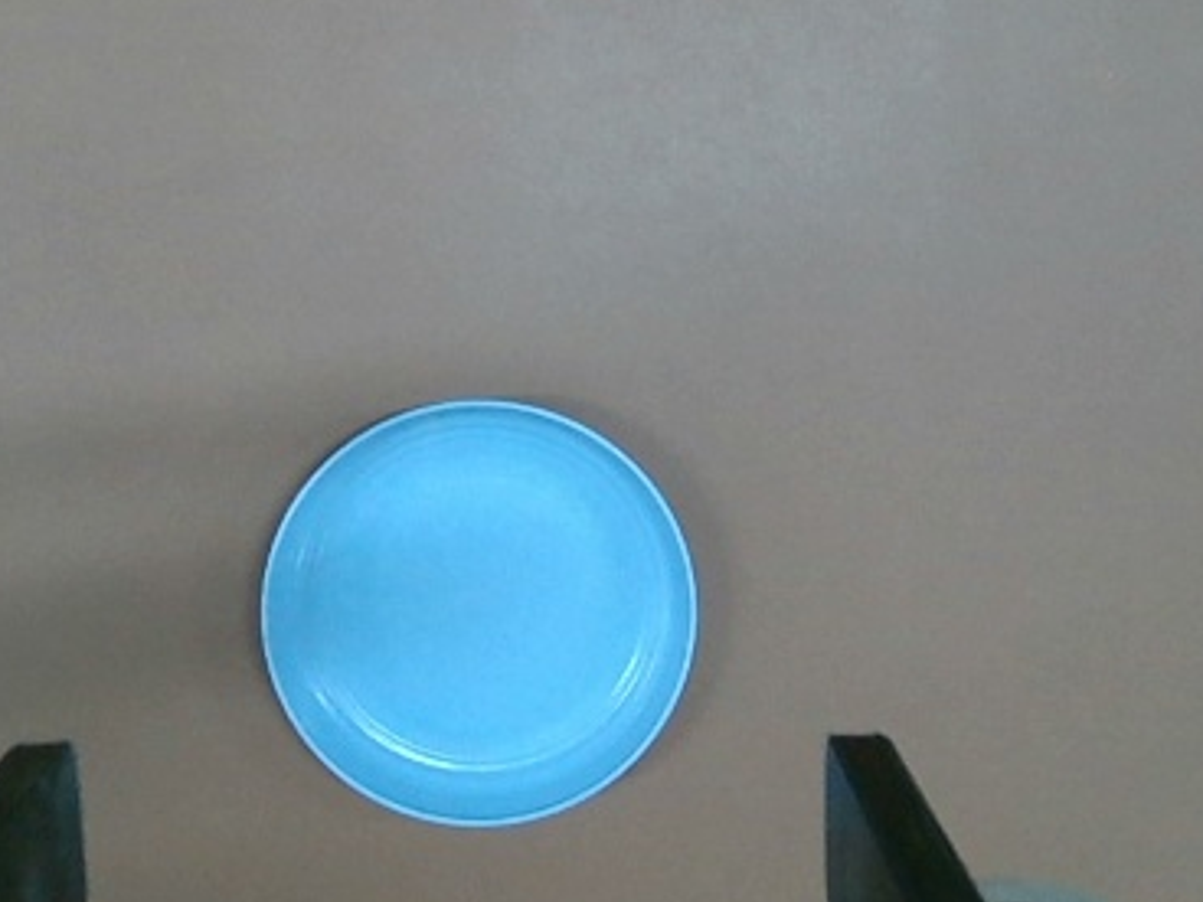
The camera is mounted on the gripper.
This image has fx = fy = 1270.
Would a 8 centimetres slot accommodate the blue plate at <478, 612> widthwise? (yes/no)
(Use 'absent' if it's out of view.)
no
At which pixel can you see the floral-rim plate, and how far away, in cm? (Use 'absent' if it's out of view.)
absent
